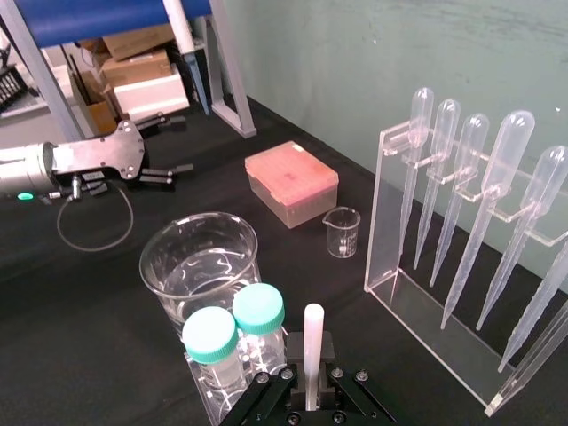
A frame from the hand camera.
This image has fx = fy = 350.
<question>Does the white rod @ (312, 351) appear deeper in the image than pixel (521, 98)? Return a boolean.</question>
<answer>False</answer>
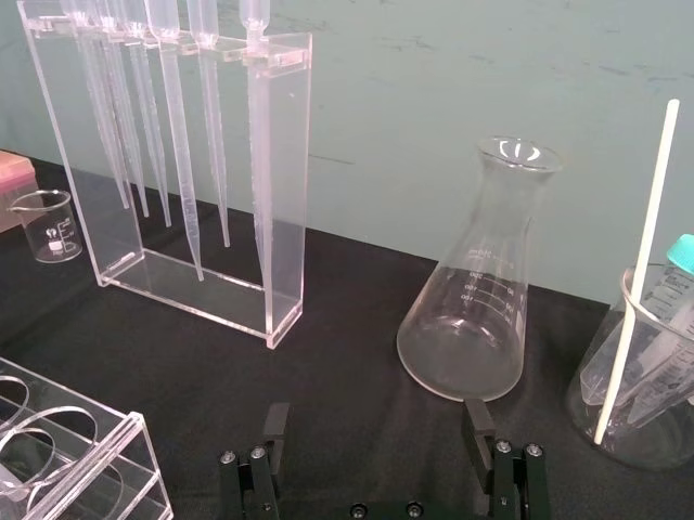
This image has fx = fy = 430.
<question>Does pixel (139, 498) appear deeper in the image than pixel (576, 224)? Return a boolean.</question>
<answer>False</answer>
